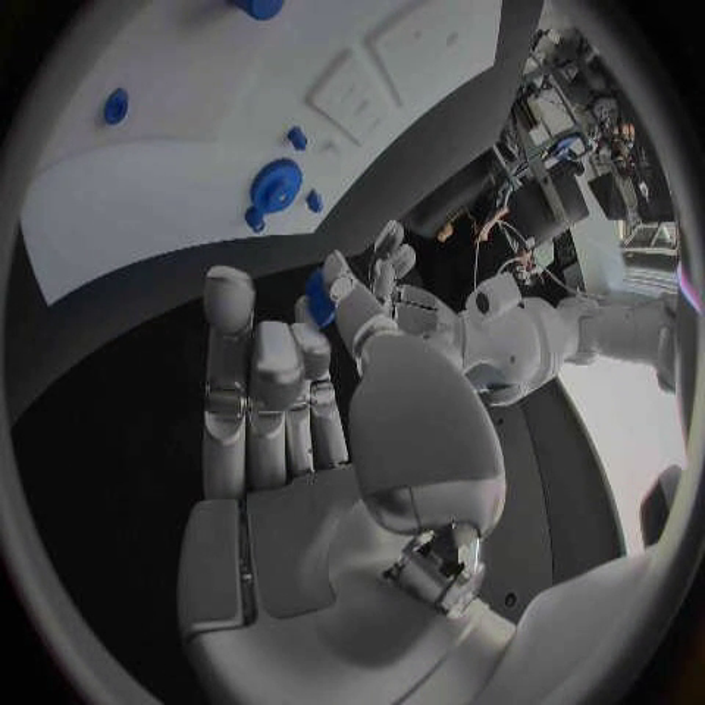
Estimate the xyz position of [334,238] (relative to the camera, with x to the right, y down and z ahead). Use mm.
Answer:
(-31, -223, 455)

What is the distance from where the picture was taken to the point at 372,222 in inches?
20.20

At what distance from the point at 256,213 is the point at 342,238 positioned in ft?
1.100

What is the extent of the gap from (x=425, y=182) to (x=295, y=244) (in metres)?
0.378

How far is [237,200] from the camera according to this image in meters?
0.164

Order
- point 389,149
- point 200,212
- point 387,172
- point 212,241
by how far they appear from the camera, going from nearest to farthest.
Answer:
point 200,212
point 212,241
point 389,149
point 387,172

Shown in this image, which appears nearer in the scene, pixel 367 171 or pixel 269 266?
pixel 367 171

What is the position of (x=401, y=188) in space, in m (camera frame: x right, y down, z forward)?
(0.131, -0.313, 0.402)

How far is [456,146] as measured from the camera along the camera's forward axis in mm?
312

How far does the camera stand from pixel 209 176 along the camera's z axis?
0.386 ft

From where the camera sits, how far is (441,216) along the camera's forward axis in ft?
4.129

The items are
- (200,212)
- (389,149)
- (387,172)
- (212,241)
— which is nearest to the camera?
(200,212)

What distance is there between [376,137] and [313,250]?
0.267 m

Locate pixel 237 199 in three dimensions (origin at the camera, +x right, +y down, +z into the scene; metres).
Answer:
(-0.113, -0.126, 0.162)

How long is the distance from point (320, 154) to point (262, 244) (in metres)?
0.149

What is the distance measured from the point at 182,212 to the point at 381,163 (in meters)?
0.292

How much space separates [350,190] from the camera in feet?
0.976

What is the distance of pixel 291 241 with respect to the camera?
336mm

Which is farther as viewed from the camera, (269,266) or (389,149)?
(269,266)

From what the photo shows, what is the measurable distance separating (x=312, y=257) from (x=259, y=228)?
0.281 m

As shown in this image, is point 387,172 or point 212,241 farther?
point 387,172

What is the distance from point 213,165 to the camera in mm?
112

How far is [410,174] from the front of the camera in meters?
0.354
